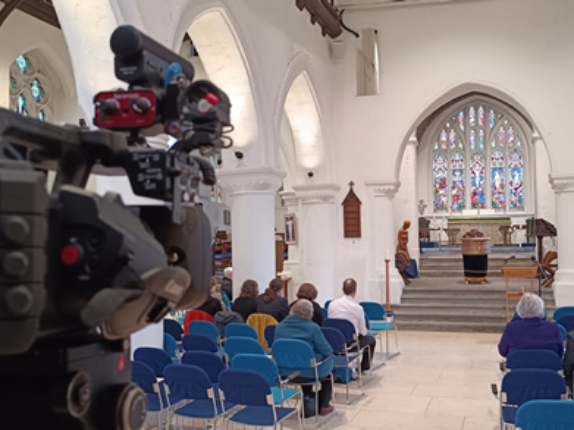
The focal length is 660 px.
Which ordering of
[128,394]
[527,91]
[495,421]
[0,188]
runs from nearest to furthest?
[0,188] < [128,394] < [495,421] < [527,91]

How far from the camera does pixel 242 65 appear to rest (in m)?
9.24

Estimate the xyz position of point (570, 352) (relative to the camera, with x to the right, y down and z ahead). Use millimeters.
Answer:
(2281, 1111, 5220)

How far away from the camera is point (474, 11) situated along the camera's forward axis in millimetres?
12768

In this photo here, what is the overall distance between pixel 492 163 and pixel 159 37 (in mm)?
17284

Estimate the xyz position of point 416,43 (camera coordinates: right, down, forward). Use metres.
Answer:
(2.57, -3.42, 13.04)

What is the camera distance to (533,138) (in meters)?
19.9

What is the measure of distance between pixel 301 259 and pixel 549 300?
4931 mm

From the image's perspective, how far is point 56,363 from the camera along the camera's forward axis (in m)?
1.27

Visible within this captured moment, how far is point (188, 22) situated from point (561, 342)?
204 inches

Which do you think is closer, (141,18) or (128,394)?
(128,394)

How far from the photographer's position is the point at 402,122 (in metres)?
13.1

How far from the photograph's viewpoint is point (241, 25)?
29.9ft

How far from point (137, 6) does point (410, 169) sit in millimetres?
13125

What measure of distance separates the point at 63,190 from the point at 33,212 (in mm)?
112

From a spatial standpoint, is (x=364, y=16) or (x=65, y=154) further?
(x=364, y=16)

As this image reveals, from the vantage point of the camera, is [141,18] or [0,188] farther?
[141,18]

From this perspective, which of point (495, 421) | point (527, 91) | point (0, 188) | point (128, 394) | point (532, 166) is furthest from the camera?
point (532, 166)

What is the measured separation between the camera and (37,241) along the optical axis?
43.9 inches

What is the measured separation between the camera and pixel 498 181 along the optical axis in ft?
72.3

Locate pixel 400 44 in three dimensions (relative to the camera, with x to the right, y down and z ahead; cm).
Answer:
(226, -340, 1311)

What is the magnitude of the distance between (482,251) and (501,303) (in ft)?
5.56

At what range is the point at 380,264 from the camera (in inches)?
524
